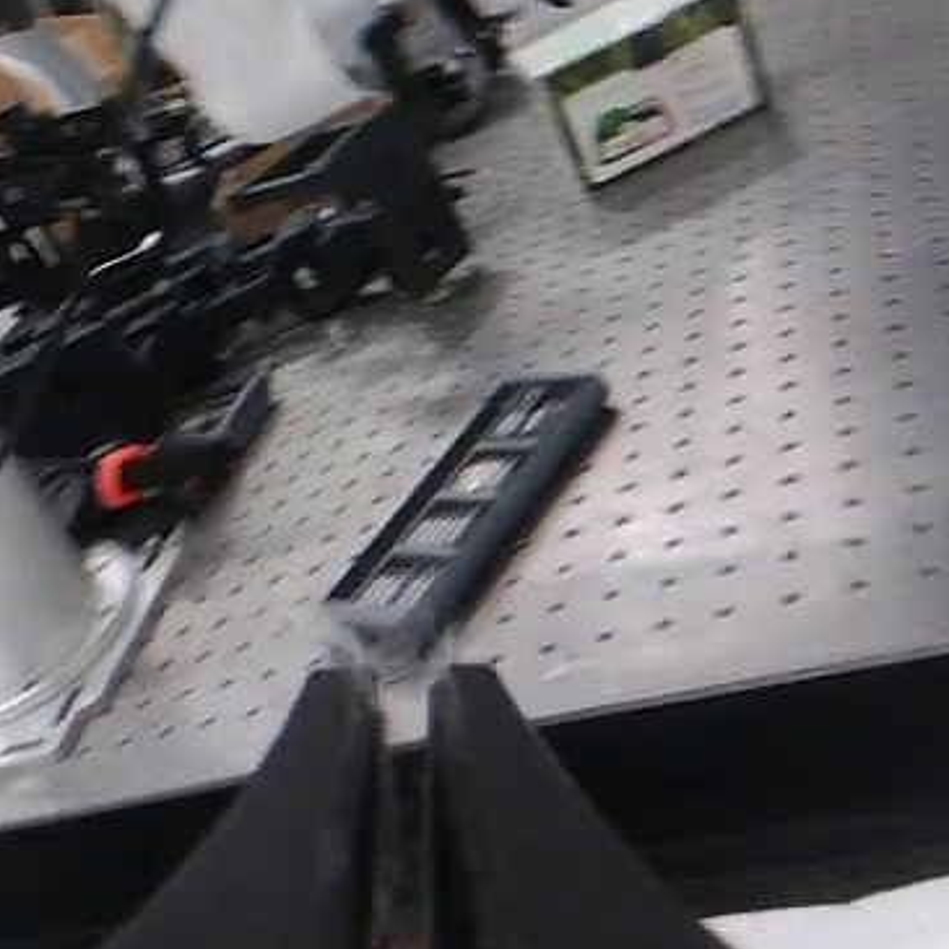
[request] From this photo, how wide is the box at (x=651, y=71) in mm?
[reply] roughly 143 mm
[request] The box at (x=651, y=71) — depth in mm?
[reply] roughly 888 mm
